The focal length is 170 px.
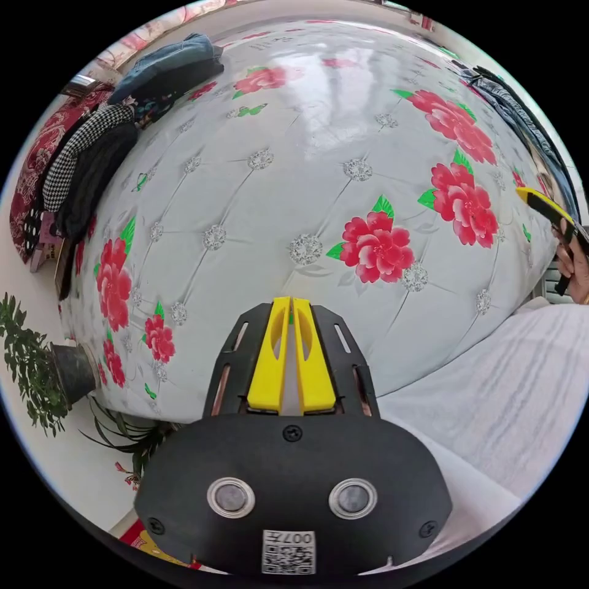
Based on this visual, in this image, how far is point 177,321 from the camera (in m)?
0.198

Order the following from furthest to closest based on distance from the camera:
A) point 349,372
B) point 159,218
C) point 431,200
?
point 159,218 → point 431,200 → point 349,372

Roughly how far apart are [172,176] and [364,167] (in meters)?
0.277

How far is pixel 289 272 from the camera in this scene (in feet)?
0.562

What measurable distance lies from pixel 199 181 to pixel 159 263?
12.8cm

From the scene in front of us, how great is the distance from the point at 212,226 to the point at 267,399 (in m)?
0.195

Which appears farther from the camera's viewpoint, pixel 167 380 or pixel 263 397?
pixel 167 380

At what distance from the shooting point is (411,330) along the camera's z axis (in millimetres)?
153

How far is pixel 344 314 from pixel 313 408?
115 mm

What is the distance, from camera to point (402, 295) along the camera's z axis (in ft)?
0.504

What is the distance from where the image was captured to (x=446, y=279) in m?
0.144

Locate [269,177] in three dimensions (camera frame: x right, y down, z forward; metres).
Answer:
(-0.030, -0.138, 0.168)

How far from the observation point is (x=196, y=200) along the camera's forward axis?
184 millimetres

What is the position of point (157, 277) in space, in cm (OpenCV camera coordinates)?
(-19.8, -3.2, 20.1)

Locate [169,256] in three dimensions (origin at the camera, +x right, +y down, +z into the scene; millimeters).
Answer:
(-173, -58, 195)

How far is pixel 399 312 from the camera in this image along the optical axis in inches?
6.09

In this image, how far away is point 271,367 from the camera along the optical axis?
74 mm

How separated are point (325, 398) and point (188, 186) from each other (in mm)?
283

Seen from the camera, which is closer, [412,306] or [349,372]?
[349,372]

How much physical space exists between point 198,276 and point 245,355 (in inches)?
6.10

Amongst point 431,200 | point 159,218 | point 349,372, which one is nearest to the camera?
point 349,372

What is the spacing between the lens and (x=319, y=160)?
0.519 ft

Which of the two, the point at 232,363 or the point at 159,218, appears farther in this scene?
the point at 159,218
